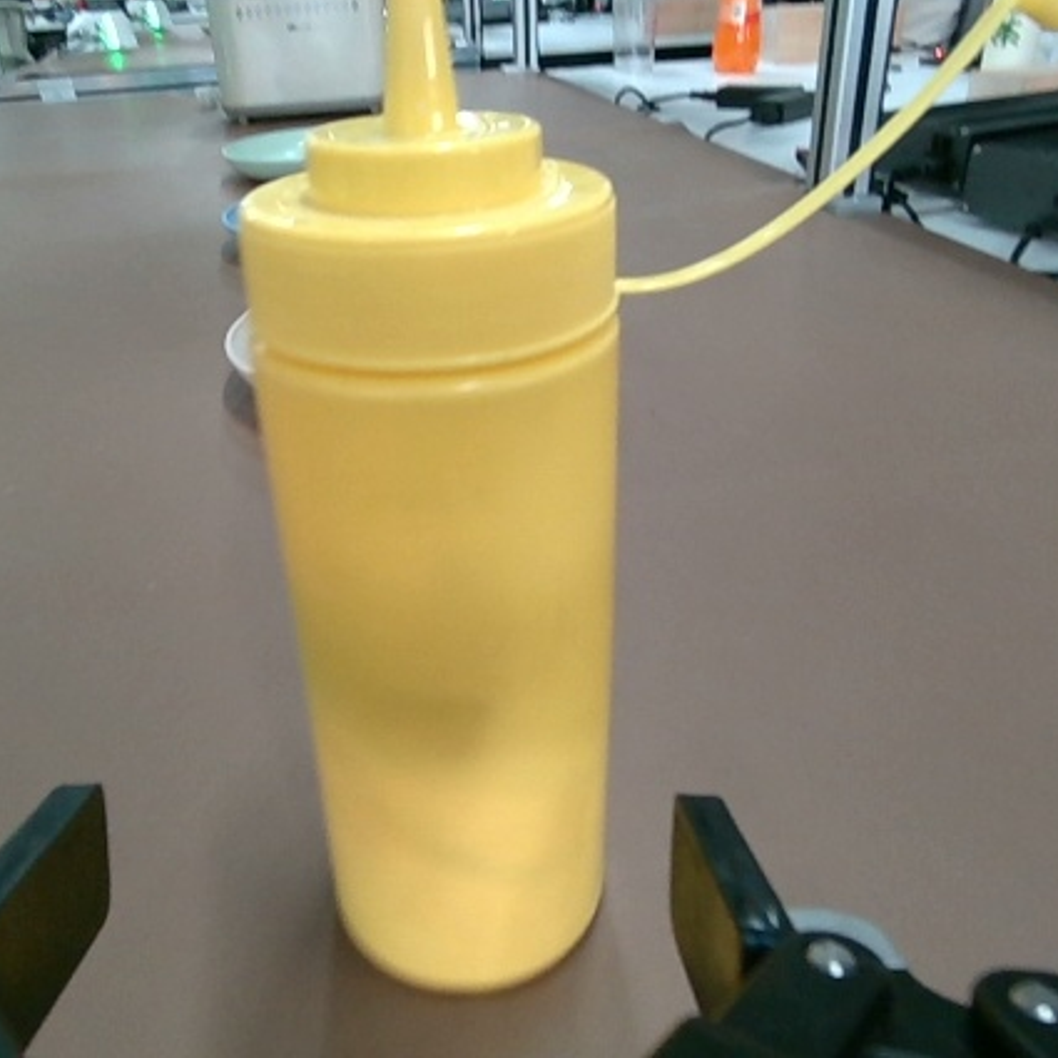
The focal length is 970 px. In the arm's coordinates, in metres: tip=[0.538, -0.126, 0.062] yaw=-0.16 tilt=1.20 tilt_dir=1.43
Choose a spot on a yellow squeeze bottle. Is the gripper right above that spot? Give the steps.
Yellow squeeze bottle: pixel (431, 275)
Spot straight below the gripper: (430, 1045)
Offset right in the picture ≈ 0.013 m
Offset up in the picture ≈ 0.010 m
Picture right, in the arm's axes = (cos(yaw), sin(yaw)) = (cos(-0.16), sin(-0.16)) = (0.987, -0.159)
Picture up, in the arm's axes = (-sin(yaw), cos(yaw)) = (0.159, 0.987)
Move = offset right * picture right + offset up * picture up = 0.013 * (0.987, -0.159) + 0.010 * (0.159, 0.987) = (0.014, 0.008) m
Goal = tip + move = (0.538, -0.126) + (0.014, 0.008) = (0.552, -0.118) m
Length of the move = sqrt(0.014^2 + 0.008^2) = 0.016 m
Lined up (within 0.02 m)? 0.016 < 0.02, so yes
